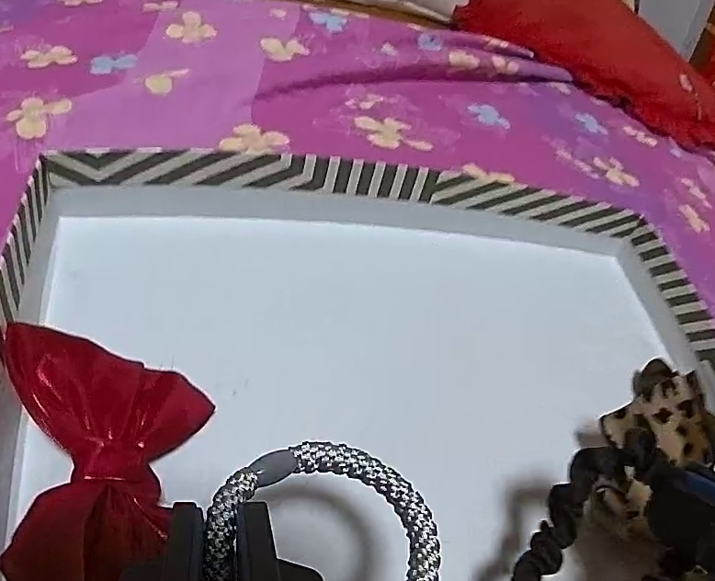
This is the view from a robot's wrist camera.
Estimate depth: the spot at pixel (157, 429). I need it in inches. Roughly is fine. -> It's 6 in away.
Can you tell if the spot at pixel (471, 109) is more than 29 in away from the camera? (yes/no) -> no
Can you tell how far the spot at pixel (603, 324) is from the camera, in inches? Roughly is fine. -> I'd estimate 11 in.
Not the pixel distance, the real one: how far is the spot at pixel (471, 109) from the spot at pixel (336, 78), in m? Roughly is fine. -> I get 0.12 m.
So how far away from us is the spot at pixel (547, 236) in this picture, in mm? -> Maybe 310 mm.
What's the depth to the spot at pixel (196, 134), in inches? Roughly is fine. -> About 12 in from the camera.
